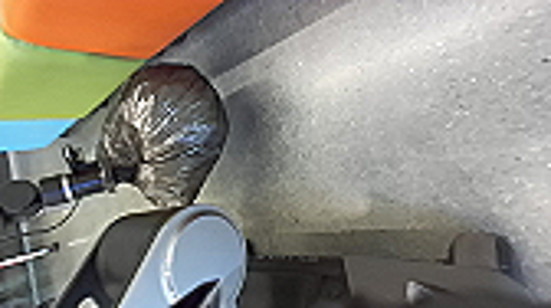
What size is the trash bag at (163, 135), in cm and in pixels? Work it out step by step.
Actual span ≈ 25.7 cm
Opposite edges: (136, 177), (201, 79)
Span in pixels = sqrt((201 - 136)^2 + (177 - 79)^2) = 118 px
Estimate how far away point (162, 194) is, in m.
0.642
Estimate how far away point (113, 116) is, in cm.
63.4
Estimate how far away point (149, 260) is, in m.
0.302
